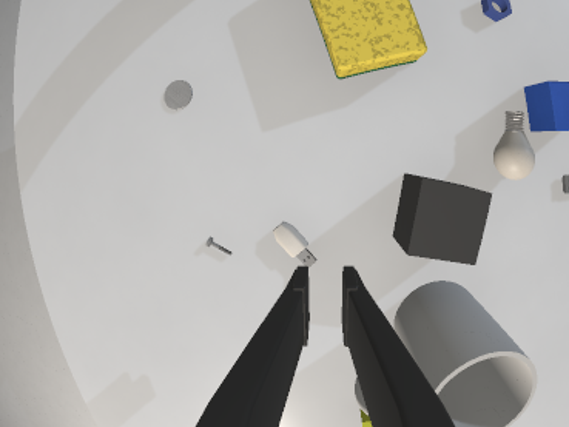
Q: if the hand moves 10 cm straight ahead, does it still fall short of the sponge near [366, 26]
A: No
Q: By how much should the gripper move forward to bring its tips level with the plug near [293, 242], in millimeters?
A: About 79 mm
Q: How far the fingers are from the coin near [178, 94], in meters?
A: About 0.168 m
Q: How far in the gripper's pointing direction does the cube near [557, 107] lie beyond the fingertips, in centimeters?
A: About 5.9 cm
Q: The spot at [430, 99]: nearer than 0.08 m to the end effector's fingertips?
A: No
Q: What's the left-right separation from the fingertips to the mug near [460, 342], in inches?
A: Right by 2.8 in
